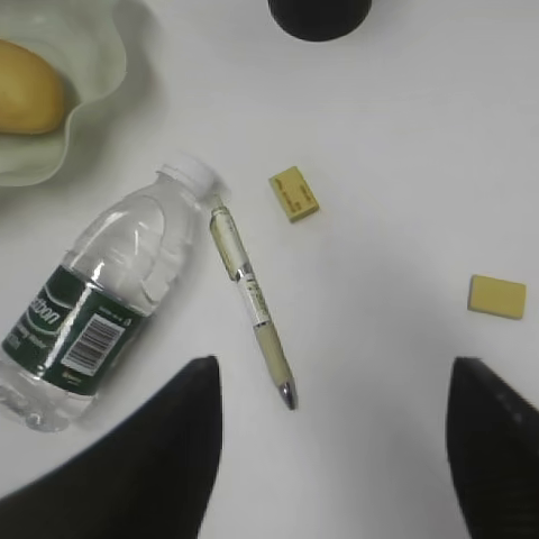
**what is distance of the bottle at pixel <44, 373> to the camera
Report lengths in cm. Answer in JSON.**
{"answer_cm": 29.5}

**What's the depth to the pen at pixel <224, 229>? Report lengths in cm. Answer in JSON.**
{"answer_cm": 36.0}

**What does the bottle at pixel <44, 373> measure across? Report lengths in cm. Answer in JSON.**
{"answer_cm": 5.7}

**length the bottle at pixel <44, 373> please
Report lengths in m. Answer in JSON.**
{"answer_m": 0.176}

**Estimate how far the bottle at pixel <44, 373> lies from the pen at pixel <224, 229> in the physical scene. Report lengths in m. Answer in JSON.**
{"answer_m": 0.132}

